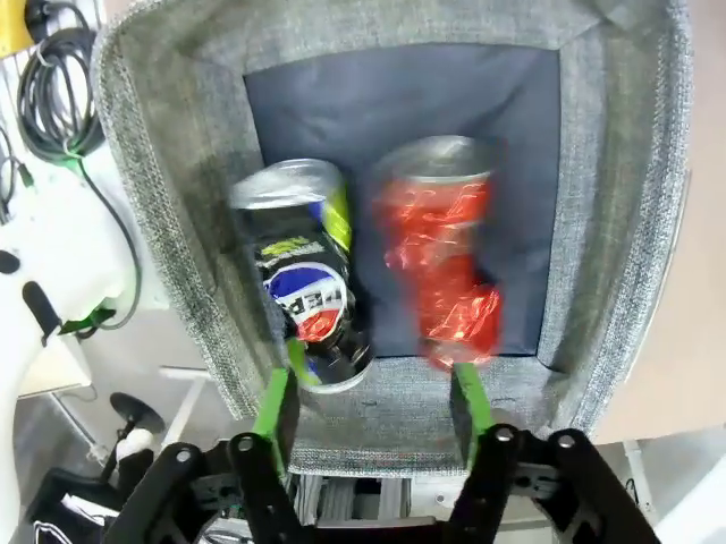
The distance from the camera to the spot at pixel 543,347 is twenty-six centimetres.
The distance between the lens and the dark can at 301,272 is nineteen centimetres.
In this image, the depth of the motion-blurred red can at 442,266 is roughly twenty centimetres.
